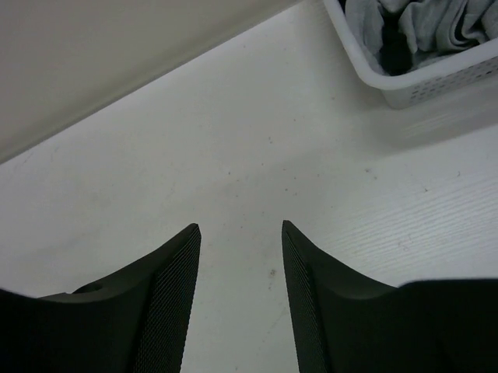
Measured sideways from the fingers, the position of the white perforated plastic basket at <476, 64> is 20.6 centimetres right.
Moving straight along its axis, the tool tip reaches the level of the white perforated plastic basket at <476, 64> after 17.5 centimetres.
